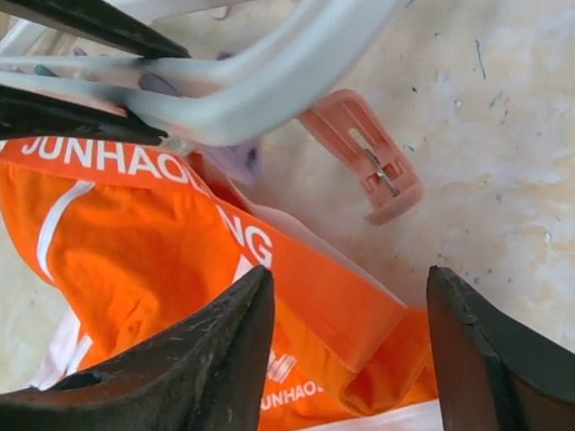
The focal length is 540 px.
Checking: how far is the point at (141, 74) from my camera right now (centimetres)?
16.2 cm or so.
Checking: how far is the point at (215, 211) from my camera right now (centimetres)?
29.8 cm or so.
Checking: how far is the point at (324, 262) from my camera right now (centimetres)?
21.4 cm or so.
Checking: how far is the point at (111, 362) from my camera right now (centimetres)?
8.9 cm or so.
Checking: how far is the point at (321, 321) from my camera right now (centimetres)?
21.1 cm or so.
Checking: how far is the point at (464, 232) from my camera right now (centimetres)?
26.0 cm or so.
